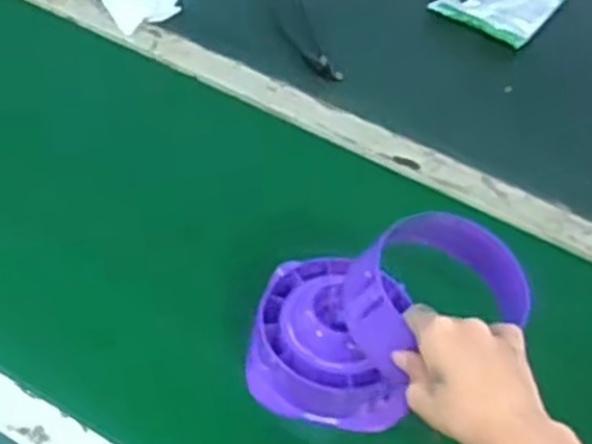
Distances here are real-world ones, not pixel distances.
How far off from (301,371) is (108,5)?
1.808 ft

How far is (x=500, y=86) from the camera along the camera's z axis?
0.97 meters

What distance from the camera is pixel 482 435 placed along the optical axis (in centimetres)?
44.9

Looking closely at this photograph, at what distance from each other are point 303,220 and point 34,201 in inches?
11.22

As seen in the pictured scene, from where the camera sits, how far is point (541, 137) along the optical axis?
95.4cm

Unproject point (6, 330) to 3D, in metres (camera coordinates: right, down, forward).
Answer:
(-0.303, 0.113, 0.835)

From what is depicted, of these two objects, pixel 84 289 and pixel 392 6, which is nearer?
pixel 84 289

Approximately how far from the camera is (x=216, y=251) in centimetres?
88.1

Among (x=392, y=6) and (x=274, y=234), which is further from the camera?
(x=392, y=6)

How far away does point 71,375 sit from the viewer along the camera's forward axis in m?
0.85

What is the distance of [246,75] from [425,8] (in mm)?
268

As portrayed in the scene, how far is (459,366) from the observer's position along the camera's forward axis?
0.48 m

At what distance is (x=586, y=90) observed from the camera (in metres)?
0.95

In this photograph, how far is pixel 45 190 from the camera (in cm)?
86.3

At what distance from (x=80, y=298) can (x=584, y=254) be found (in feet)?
1.69

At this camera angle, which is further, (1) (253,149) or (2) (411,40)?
(2) (411,40)

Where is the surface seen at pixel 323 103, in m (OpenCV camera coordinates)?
(0.027, -0.127, 0.907)

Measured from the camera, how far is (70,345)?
85.1 cm

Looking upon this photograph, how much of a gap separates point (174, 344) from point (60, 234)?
169 mm

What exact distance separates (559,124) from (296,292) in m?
0.44

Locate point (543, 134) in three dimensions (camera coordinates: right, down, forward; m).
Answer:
(0.276, -0.096, 0.954)
